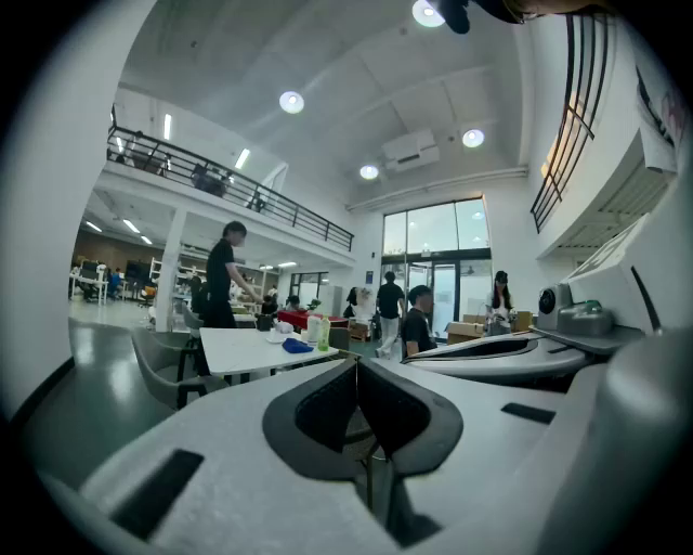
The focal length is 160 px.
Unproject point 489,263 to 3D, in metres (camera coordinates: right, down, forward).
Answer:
(3.868, -0.369, 3.776)

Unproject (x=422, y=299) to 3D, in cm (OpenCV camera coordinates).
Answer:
(79.0, 25.1, 172.3)

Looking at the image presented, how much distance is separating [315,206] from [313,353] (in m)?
5.28

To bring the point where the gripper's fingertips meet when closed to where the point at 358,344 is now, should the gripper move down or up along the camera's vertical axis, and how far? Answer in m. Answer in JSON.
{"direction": "down", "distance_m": 1.748}

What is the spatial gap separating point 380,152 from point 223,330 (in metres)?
5.74

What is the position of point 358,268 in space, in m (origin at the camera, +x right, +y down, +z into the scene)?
(0.276, -0.330, 6.083)

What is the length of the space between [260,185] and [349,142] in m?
2.88

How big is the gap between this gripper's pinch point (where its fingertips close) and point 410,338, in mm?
1573

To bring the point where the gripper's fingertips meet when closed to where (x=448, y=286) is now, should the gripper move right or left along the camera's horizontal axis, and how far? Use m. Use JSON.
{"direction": "right", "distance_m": 2.845}

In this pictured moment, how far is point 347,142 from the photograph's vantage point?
408.4cm

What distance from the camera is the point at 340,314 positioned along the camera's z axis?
6264 mm

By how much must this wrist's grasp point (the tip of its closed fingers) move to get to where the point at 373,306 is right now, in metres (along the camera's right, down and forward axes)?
(0.694, 0.901, 5.167)

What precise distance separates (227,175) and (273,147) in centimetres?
155.1

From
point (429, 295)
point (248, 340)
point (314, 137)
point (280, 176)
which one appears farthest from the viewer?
point (280, 176)

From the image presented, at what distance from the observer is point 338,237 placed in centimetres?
584.4

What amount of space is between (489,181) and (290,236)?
19.813 ft

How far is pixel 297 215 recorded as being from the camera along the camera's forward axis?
14.963 ft

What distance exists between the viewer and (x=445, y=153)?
3853mm

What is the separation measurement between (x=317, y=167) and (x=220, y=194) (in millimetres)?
3255

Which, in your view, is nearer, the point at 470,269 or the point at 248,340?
the point at 248,340

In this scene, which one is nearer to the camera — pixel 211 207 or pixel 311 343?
pixel 311 343

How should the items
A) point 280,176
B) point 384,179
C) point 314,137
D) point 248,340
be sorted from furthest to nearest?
point 384,179, point 280,176, point 314,137, point 248,340

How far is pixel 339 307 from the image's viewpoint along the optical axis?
627.5 cm

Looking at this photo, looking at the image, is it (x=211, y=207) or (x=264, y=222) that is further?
(x=264, y=222)

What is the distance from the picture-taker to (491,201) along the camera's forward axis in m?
3.66

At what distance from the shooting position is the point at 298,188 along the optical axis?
470.3cm

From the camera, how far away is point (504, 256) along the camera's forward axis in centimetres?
339.4
